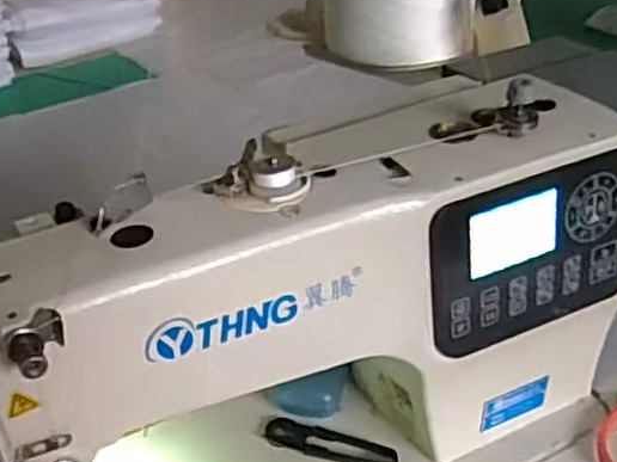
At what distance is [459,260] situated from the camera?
1.538 ft

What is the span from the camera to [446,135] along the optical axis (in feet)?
1.618

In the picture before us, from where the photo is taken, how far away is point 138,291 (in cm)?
38.7

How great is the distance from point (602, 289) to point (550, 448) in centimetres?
12.7

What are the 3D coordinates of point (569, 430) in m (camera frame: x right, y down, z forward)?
(0.190, 0.145, 0.592)

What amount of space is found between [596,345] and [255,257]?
0.297 meters

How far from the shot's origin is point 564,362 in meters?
0.589

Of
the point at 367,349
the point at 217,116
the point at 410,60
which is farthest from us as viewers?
the point at 217,116

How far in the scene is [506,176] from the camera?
458 mm

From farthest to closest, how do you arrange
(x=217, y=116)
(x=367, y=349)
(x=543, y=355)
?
(x=217, y=116) > (x=543, y=355) > (x=367, y=349)

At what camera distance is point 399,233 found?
1.457 feet

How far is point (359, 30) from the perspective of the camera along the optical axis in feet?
2.842

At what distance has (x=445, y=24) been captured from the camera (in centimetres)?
85.5

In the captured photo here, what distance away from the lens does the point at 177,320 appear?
407mm

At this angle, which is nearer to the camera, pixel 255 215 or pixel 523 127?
pixel 255 215

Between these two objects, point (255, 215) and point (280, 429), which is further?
point (280, 429)

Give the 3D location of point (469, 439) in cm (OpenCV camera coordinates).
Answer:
(11.3, 14.7, 57.1)

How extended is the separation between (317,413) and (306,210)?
0.721 ft

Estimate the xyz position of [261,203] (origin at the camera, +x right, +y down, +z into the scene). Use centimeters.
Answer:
(-2.5, -1.5, 43.9)

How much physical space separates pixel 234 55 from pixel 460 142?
89.34 inches

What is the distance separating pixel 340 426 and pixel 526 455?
13.3 centimetres

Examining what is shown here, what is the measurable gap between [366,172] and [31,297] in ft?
0.631
